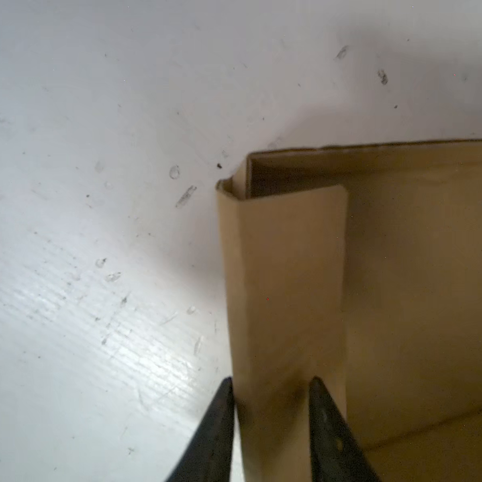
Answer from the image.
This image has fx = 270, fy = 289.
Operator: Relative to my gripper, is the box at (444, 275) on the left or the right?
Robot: Right
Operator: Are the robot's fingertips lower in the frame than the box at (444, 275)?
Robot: Yes
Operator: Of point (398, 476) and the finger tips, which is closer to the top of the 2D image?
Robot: The finger tips
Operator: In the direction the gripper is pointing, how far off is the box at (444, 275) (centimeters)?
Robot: 6.6 centimetres
